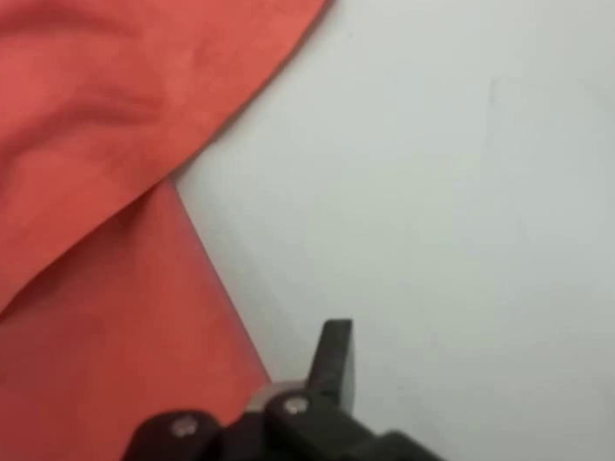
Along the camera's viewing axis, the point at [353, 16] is 283 mm out.
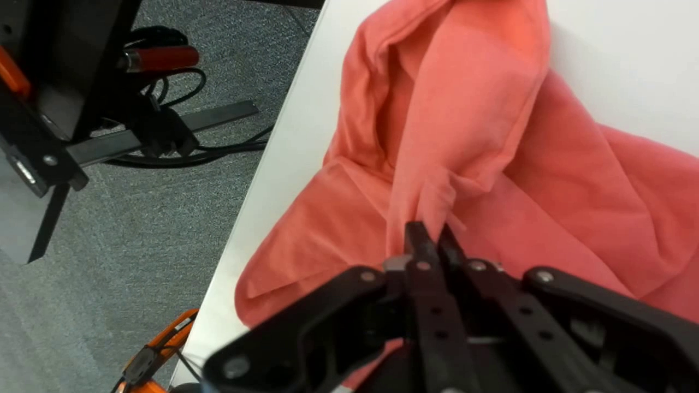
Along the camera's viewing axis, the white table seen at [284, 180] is 305 mm out.
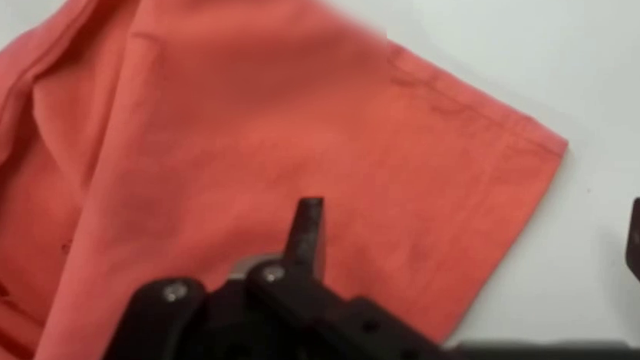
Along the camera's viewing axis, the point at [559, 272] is 204 mm out.
